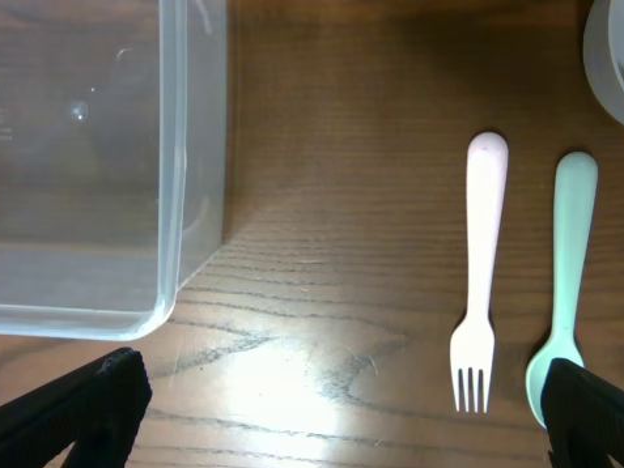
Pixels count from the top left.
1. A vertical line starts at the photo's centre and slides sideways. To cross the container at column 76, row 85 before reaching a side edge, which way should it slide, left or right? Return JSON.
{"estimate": "left"}
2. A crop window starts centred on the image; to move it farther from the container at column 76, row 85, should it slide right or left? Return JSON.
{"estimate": "right"}
